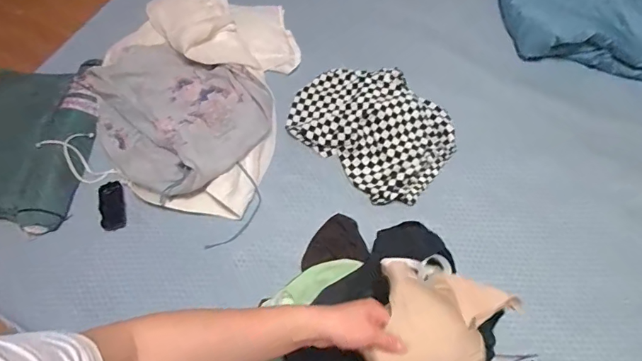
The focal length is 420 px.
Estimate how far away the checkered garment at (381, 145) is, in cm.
102.5
